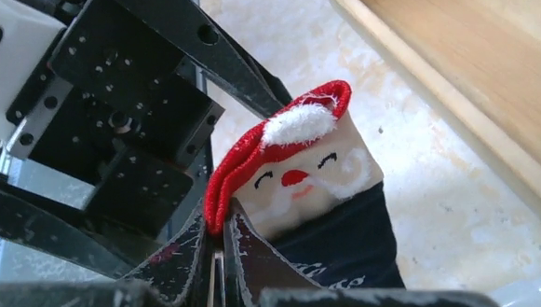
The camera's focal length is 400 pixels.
Tell me the distance between the camera and the spot at column 183, row 37. Tell me briefly.
Depth: 6.5 inches.
camera to the spot at column 509, row 177 distance pls
Tell me briefly.
Its depth is about 11.9 inches.
Give me the range from the camera to the spot at column 412, row 188. Tell me briefly.
Close to 14.3 inches.
In three-dimensional space, how far apart are the spot at column 10, row 115 and the spot at column 120, row 252? Tell me briefly.
Somewhere around 3.0 inches.
Given the spot at column 325, row 223 and the spot at column 223, row 191, return the one closer to the camera. Tell me briefly.
The spot at column 223, row 191 is closest.
What distance is the spot at column 120, row 252 from the camera at? Tell me briefly.
About 6.8 inches.
What's the straight distance from the spot at column 325, row 223 over to the spot at column 223, row 191? Tell me briefly.
Straight line: 2.1 inches.
